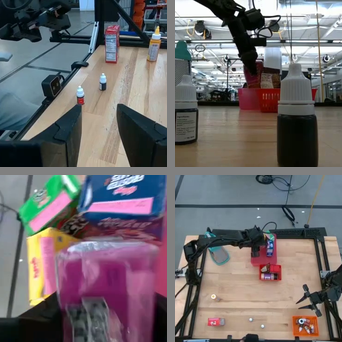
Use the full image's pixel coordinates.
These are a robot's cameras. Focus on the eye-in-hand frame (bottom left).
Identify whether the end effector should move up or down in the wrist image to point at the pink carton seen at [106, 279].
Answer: Up
